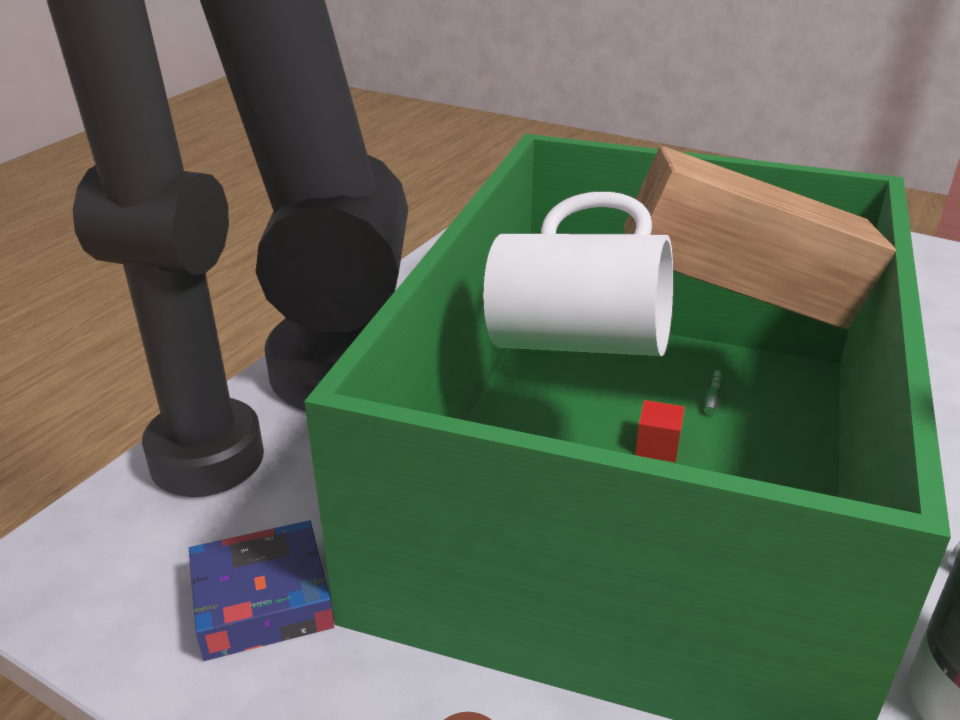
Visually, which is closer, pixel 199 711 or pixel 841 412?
pixel 199 711

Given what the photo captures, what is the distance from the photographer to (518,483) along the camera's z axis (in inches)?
17.30

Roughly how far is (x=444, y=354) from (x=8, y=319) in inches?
72.42

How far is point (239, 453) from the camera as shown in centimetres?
64.0

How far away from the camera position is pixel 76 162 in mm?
2914

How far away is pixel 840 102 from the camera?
106.64 inches

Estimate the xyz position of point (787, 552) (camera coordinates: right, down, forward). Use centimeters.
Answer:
(13.9, 8.7, 40.9)

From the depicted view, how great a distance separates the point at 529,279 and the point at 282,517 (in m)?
0.243

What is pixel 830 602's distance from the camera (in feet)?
1.368

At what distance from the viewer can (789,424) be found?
0.709 m

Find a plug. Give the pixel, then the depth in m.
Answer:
(713, 395), 0.719 m

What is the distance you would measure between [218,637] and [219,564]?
49 mm

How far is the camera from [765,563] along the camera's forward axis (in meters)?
0.417

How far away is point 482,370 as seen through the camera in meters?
0.733

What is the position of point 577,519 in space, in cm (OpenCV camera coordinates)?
(4.7, 7.7, 44.0)

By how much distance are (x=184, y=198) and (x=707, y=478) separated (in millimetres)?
338

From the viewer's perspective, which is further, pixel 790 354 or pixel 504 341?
pixel 790 354

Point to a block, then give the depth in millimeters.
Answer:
[659, 431], 660 millimeters
